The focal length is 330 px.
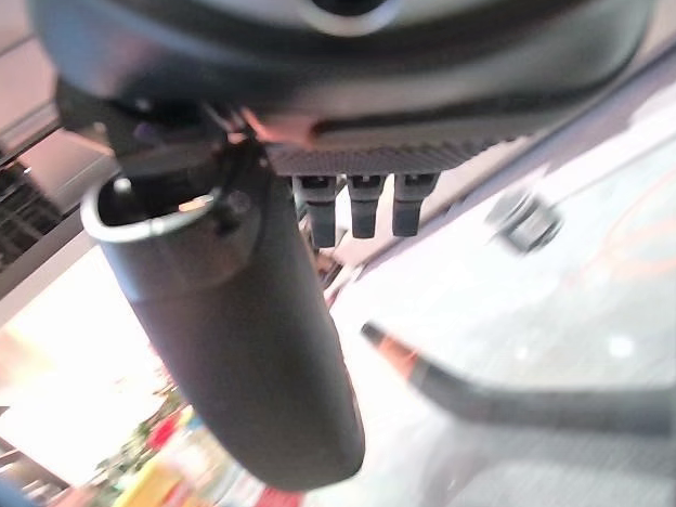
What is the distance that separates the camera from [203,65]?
43mm

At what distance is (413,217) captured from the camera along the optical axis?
0.145 m

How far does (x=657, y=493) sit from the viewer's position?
130 mm

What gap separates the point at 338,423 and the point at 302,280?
0.150 ft

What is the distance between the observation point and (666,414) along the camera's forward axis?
14.5 cm

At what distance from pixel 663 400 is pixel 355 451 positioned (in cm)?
16.1

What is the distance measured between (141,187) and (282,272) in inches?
1.10

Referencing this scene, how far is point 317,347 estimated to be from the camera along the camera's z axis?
0.074 metres

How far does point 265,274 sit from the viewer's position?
60 millimetres

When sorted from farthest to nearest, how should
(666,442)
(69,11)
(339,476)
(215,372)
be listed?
(666,442) → (339,476) → (215,372) → (69,11)

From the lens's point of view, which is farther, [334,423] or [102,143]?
[334,423]

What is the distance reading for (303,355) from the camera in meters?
0.071

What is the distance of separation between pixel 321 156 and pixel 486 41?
33 mm

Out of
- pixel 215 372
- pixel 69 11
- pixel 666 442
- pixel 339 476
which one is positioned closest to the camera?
pixel 69 11

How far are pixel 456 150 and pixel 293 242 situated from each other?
36 mm

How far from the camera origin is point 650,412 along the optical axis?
5.77 inches

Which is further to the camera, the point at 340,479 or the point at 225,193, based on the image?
the point at 340,479

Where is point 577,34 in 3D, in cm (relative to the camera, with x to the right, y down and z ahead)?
(3.0, -2.8, 4.2)

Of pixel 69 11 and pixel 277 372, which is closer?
pixel 69 11

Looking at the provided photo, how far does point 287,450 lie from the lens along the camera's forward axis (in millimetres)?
85

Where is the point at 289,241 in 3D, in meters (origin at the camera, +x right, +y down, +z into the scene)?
(-0.010, -0.002, 0.065)

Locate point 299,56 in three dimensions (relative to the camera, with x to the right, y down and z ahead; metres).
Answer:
(-0.005, -0.025, 0.042)

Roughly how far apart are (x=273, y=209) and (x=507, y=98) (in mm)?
41
